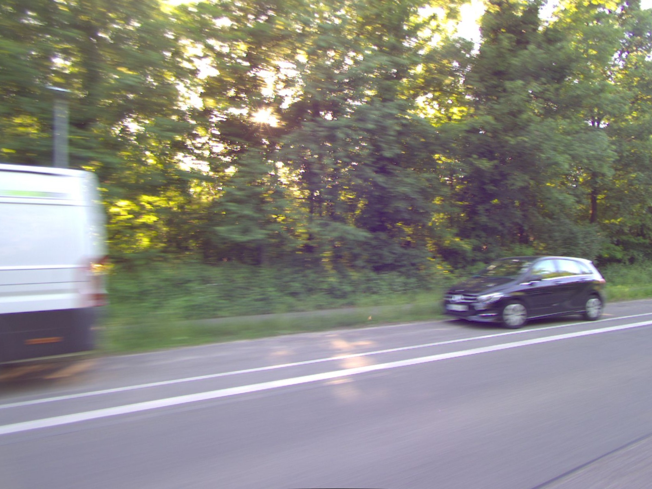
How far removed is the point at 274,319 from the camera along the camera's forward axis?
8.62 m

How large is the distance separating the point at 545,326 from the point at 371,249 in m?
7.95

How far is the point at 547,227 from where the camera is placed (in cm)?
2130

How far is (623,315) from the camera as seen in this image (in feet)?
32.2

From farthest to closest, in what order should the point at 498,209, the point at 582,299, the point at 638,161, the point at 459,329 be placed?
the point at 638,161
the point at 498,209
the point at 582,299
the point at 459,329

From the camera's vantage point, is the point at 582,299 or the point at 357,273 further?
the point at 357,273

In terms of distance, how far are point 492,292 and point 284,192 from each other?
835 cm

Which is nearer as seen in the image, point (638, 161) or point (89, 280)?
point (89, 280)

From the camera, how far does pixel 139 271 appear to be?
11.8 m

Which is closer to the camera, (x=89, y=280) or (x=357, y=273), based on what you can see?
(x=89, y=280)

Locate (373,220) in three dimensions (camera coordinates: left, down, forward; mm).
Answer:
(-1883, -914, 15852)

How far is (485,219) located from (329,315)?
1199 cm

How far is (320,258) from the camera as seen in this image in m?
14.3

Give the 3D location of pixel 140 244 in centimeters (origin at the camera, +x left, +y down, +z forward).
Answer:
(562, 0, 1239)

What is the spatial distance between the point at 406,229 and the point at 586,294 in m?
10.2

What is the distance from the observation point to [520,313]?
871 cm

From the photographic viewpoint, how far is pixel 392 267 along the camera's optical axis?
631 inches

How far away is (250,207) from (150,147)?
339cm

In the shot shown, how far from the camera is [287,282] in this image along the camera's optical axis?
13.1 meters

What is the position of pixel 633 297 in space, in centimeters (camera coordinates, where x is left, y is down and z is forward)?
(-1120, 186, 1423)

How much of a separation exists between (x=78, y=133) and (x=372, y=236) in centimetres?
1022

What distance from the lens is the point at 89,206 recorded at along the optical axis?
490cm

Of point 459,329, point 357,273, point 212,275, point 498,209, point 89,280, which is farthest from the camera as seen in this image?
point 498,209
